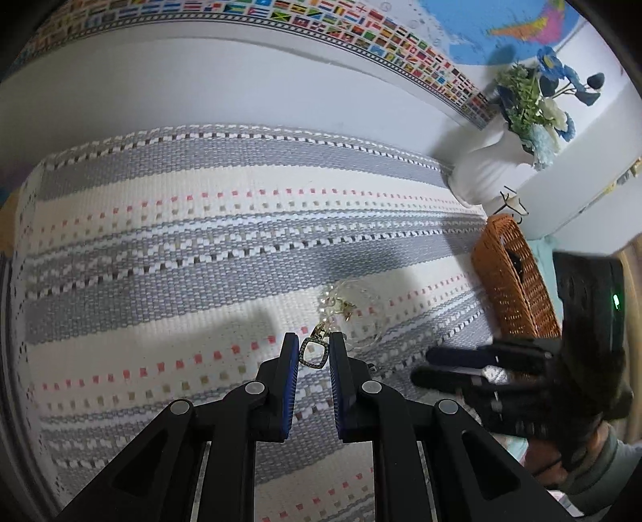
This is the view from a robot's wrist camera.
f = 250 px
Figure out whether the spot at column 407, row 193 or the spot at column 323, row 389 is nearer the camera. spot at column 323, row 389
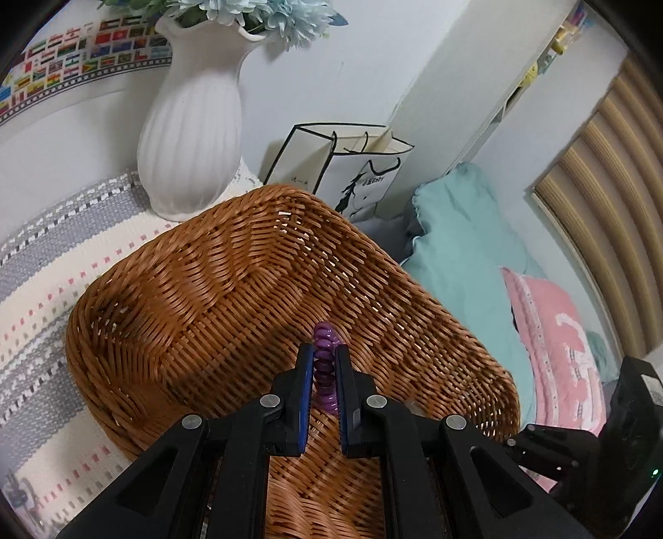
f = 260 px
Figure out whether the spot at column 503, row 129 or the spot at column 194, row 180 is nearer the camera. spot at column 194, row 180
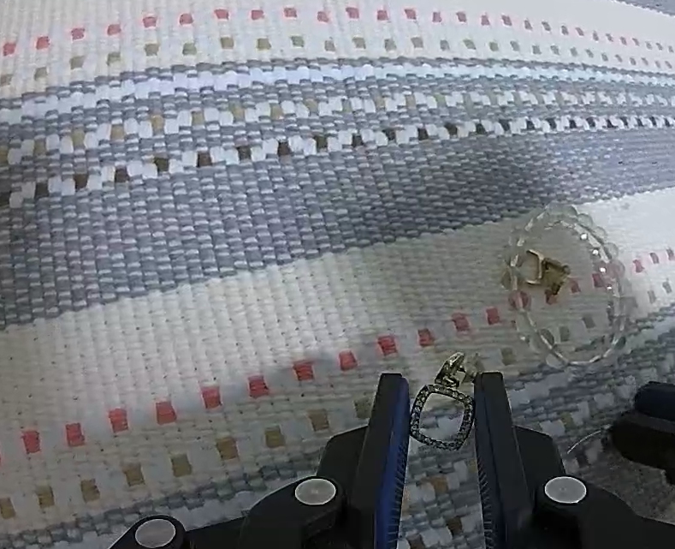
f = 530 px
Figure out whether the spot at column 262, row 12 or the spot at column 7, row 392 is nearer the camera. spot at column 7, row 392
